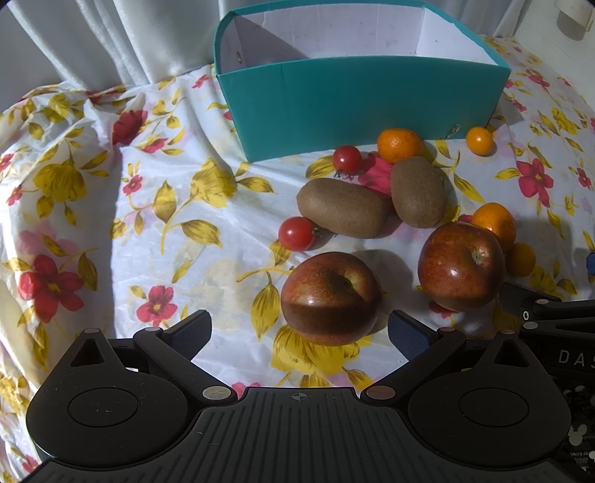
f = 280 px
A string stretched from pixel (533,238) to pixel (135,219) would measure 16.6 inches.
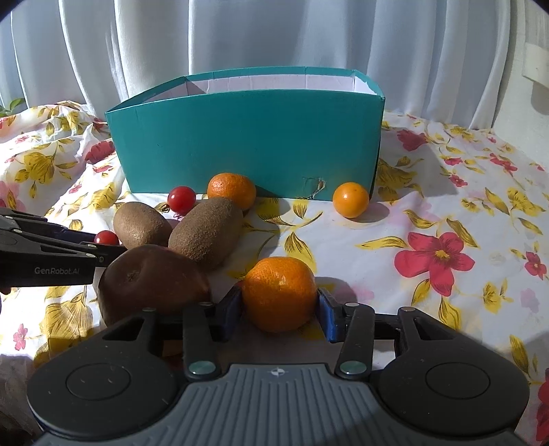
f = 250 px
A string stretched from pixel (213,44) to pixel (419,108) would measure 17.7 inches.
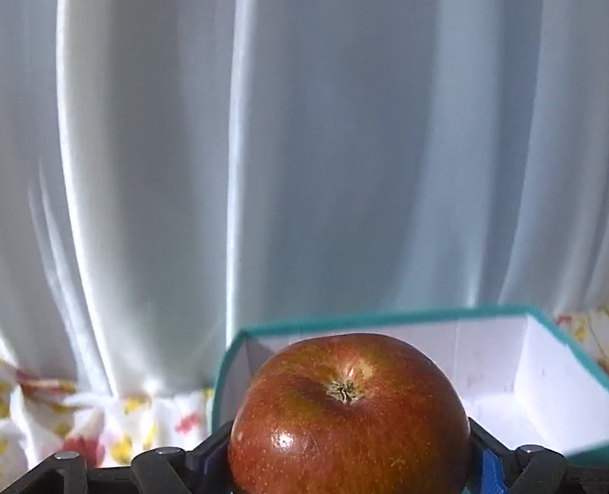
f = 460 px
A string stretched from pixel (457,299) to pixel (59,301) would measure 18.3 inches.
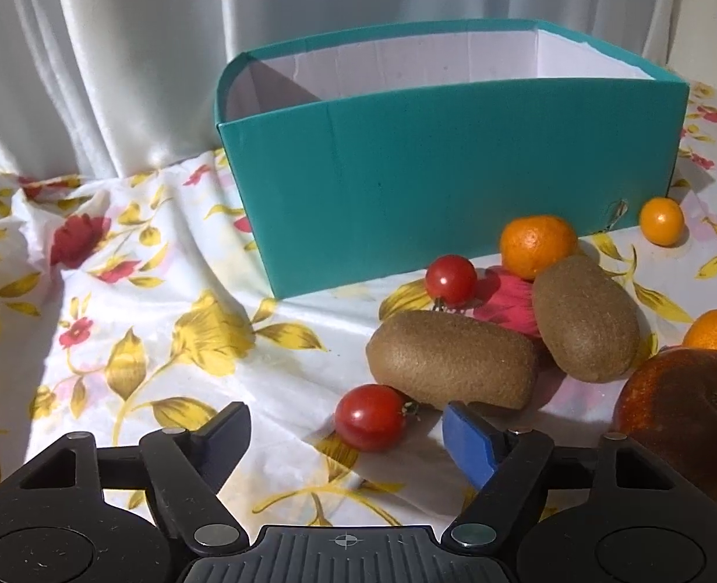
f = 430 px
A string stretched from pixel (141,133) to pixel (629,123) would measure 16.8 inches.
